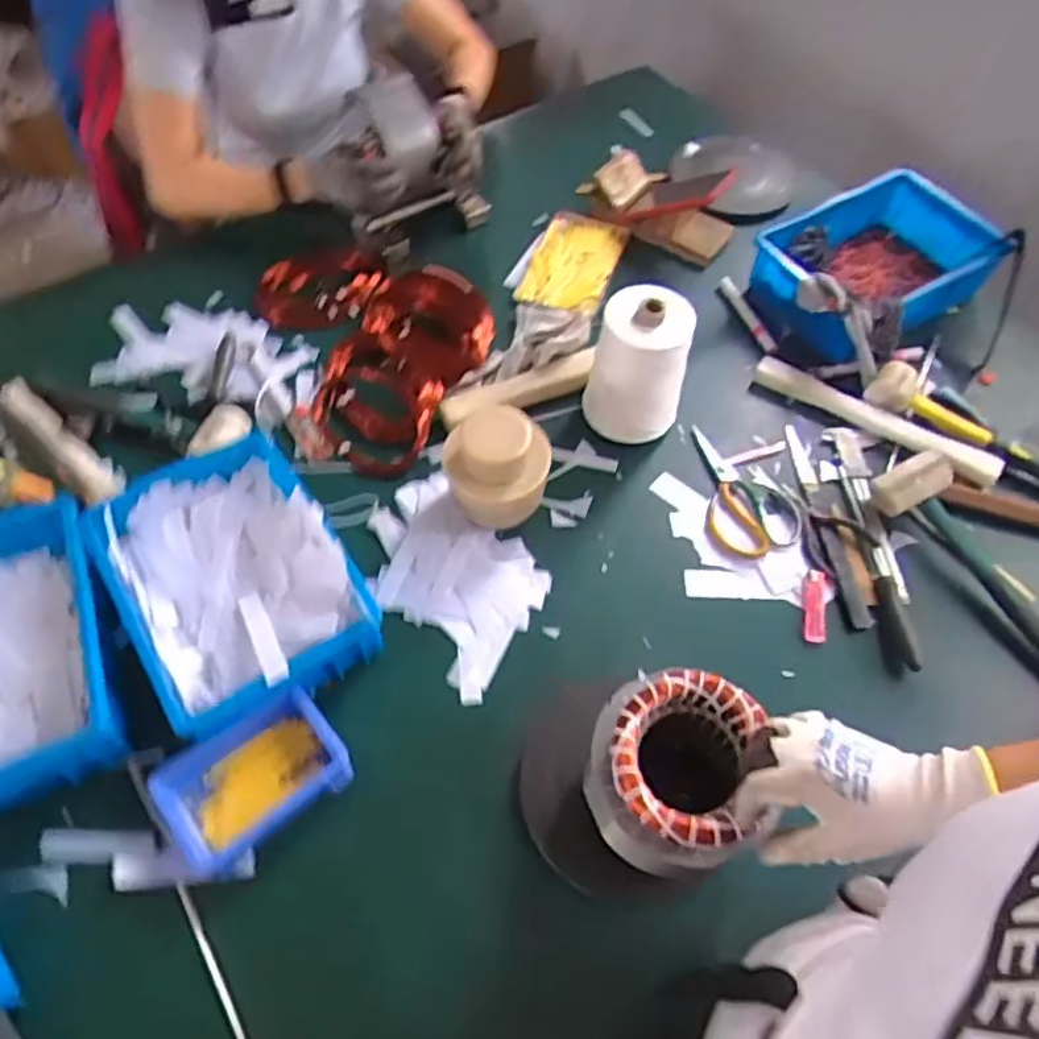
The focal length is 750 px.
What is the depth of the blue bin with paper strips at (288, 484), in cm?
75.0
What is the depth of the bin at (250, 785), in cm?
66.7
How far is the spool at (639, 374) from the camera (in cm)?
86.2
